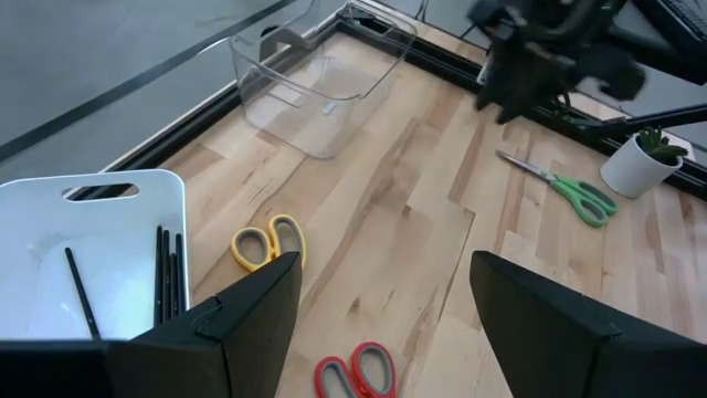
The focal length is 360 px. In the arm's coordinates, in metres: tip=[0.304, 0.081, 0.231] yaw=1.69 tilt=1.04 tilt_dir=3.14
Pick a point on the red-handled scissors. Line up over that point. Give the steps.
Red-handled scissors: at (357, 381)
Where the gripper would land: below the image
Gap right in the image ≈ 0.039 m
Gap up in the image ≈ 0.020 m
Image right, in the arm's axes = (cos(yaw), sin(yaw)) = (cos(1.69), sin(1.69)) = (-0.119, 0.993)
Image up, in the arm's axes = (-sin(yaw), cos(yaw)) = (-0.993, -0.119)
Move = gap right × image right + gap up × image up = 0.039 × (-0.119, 0.993) + 0.020 × (-0.993, -0.119) = (-0.025, 0.036) m
Target = tip + move = (0.304, 0.081) + (-0.025, 0.036) = (0.279, 0.117) m
Distance to move = √((-0.025)² + 0.036²) = 0.044 m
Lined up already (within 0.02 m)? 0.044 ≥ 0.02, so no
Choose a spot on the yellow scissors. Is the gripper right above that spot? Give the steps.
Yellow scissors: at (251, 255)
Where the gripper would land: below the image
Gap right in the image ≈ -0.072 m
Gap up in the image ≈ 0.136 m
Image right, in the arm's axes = (cos(yaw), sin(yaw)) = (cos(1.69), sin(1.69)) = (-0.119, 0.993)
Image up, in the arm's axes = (-sin(yaw), cos(yaw)) = (-0.993, -0.119)
Move = gap right × image right + gap up × image up = -0.072 × (-0.119, 0.993) + 0.136 × (-0.993, -0.119) = (-0.126, -0.088) m
Target = tip + move = (0.304, 0.081) + (-0.126, -0.088) = (0.178, -0.007) m
Distance to move = √((-0.126)² + (-0.088)²) = 0.154 m
Lined up (within 0.02 m)? 0.154 ≥ 0.02, so no
